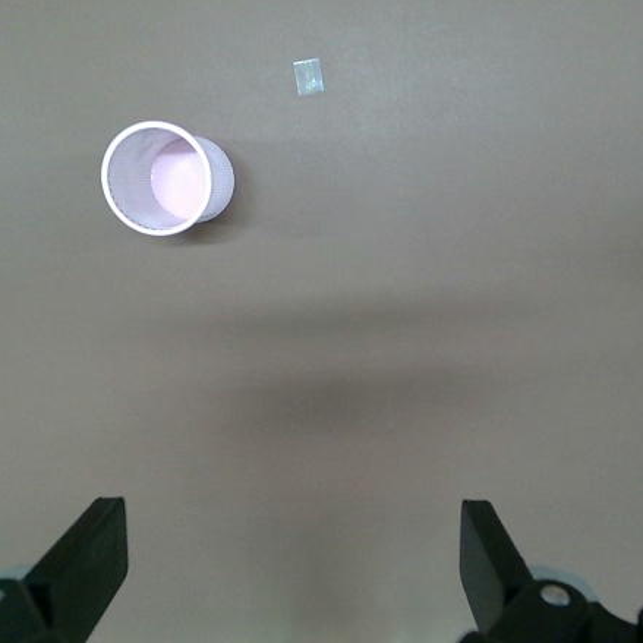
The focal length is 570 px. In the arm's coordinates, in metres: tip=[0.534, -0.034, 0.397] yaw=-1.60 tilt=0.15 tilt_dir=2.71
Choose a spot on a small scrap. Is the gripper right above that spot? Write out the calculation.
Small scrap: at (308, 76)
Where the gripper would land: (344, 270)
Gap right in the picture: about -0.030 m
Gap up in the picture: about 0.178 m
Picture right, in the arm's axes = (cos(yaw), sin(yaw)) = (cos(-1.60), sin(-1.60)) = (-0.029, -1.000)
Picture up, in the arm's axes = (-sin(yaw), cos(yaw)) = (1.000, -0.029)
Move = gap right * picture right + gap up * picture up = -0.030 * (-0.029, -1.000) + 0.178 * (1.000, -0.029) = (0.179, 0.025) m
Target = tip + move = (0.534, -0.034) + (0.179, 0.025) = (0.713, -0.009) m
Length of the move = sqrt(0.179^2 + 0.025^2) = 0.181 m
Lined up (within 0.02 m)? 0.181 >= 0.02, so no
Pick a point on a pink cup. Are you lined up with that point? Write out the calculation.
Pink cup: at (161, 179)
Where the gripper would land: (344, 270)
Gap right in the picture: about -0.171 m
Gap up in the picture: about 0.090 m
Picture right, in the arm's axes = (cos(yaw), sin(yaw)) = (cos(-1.60), sin(-1.60)) = (-0.029, -1.000)
Picture up, in the arm's axes = (-sin(yaw), cos(yaw)) = (1.000, -0.029)
Move = gap right * picture right + gap up * picture up = -0.171 * (-0.029, -1.000) + 0.090 * (1.000, -0.029) = (0.095, 0.168) m
Target = tip + move = (0.534, -0.034) + (0.095, 0.168) = (0.629, 0.134) m
Length of the move = sqrt(0.095^2 + 0.168^2) = 0.193 m
Lined up (within 0.02 m)? 0.193 >= 0.02, so no
